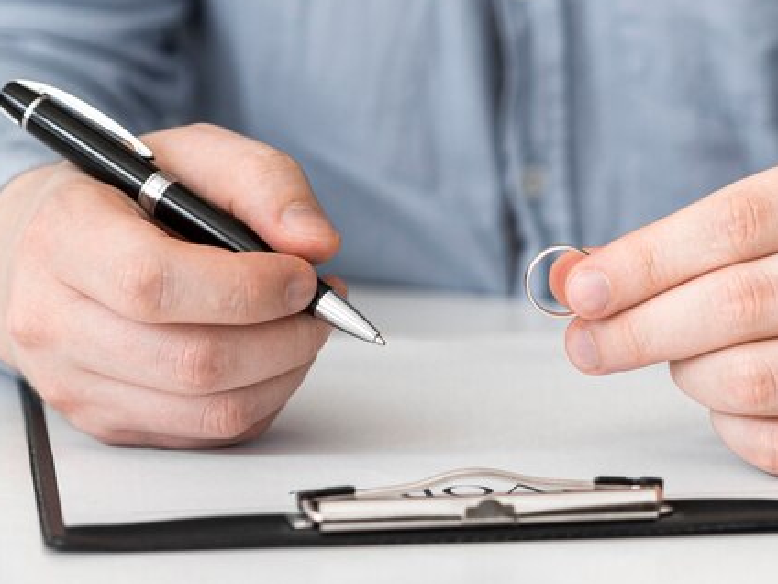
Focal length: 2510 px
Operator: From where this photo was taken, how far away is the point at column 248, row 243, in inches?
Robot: It's roughly 27.6in from the lens.
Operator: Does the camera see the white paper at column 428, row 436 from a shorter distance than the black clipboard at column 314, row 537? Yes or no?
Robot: no
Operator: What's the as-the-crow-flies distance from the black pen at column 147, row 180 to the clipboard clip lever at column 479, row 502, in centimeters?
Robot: About 15.2cm.
